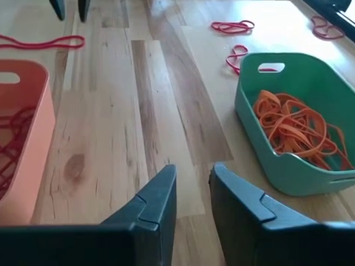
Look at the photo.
Given the gripper's current pointing direction, how far ahead of the fingertips is the teal-green basket @ 316,125?
[1] 25.2 centimeters
[2] 45.5 centimeters
[3] 7.7 centimeters
[4] 13.9 centimeters
Answer: [4]
Give the horizontal offset in the image from the fingertips to the teal-green basket @ 316,125.
[1] left 13.8 centimeters
[2] right 13.8 centimeters
Answer: [2]
